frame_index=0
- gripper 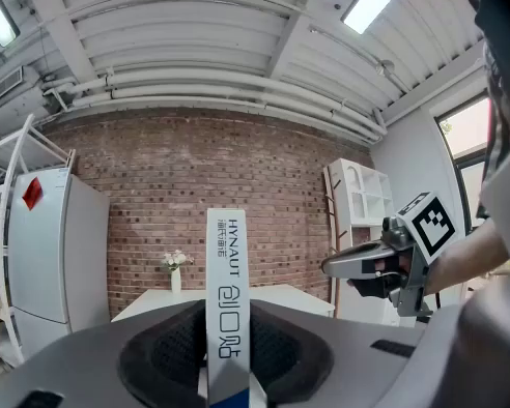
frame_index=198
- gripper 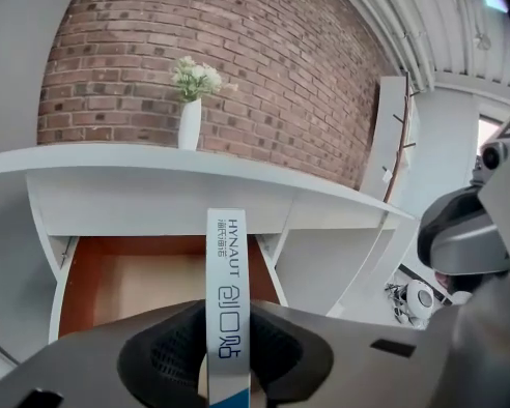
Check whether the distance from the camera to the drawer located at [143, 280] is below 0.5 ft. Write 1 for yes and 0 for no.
0
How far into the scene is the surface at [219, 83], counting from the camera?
Roughly 1.6 ft.
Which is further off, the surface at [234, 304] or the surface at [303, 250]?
The surface at [303, 250], it's more distant.
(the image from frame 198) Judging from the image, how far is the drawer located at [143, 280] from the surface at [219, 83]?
approx 2.1 ft
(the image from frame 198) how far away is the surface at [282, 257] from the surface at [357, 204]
~2.2 ft
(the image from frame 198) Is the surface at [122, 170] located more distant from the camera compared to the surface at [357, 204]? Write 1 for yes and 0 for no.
0
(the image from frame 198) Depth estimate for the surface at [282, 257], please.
3.0 ft, roughly.
